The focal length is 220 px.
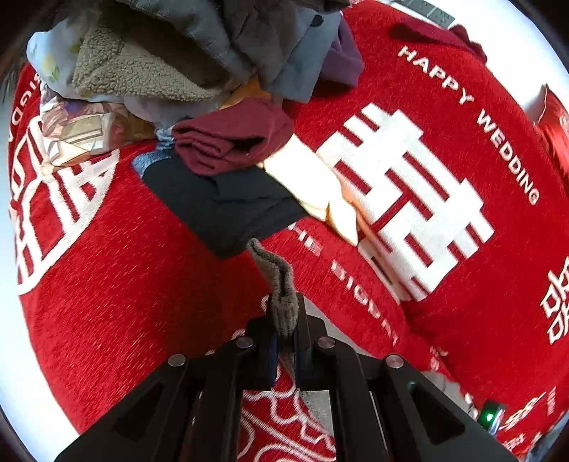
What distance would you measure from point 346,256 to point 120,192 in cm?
34.7

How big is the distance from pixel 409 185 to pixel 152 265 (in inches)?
15.80

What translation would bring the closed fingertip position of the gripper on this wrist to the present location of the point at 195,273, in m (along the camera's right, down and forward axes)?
(-0.085, -0.006, 0.060)

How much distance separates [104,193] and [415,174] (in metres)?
0.47

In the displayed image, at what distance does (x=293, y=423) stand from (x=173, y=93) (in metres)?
0.35

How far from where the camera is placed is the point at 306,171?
331 millimetres

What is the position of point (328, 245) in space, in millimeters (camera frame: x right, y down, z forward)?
(69, 5, 347)

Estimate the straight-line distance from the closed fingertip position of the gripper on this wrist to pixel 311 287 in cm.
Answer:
14.6

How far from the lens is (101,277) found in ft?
0.45

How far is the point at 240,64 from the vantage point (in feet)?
0.63

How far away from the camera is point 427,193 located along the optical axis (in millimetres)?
327

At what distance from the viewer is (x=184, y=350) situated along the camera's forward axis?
5.77 inches

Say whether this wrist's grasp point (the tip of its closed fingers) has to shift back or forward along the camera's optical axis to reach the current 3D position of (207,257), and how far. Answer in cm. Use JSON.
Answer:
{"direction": "forward", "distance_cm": 7.5}

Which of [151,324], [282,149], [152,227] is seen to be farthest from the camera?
[282,149]

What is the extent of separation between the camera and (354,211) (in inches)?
15.09

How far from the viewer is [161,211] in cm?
20.3

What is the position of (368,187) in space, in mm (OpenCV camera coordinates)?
(145, -99, 357)

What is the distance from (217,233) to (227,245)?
0.02m

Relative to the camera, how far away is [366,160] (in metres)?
0.35

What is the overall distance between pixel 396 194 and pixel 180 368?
390 mm

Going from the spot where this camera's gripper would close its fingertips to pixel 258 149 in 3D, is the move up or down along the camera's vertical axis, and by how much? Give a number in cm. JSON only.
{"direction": "up", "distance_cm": 13.4}

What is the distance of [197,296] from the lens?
0.588ft

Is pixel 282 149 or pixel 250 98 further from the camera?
pixel 282 149

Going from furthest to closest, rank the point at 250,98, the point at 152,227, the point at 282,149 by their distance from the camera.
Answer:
the point at 282,149, the point at 250,98, the point at 152,227

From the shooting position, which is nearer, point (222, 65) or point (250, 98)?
point (222, 65)

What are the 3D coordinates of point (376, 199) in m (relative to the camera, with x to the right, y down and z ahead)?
(0.159, -0.077, 0.356)
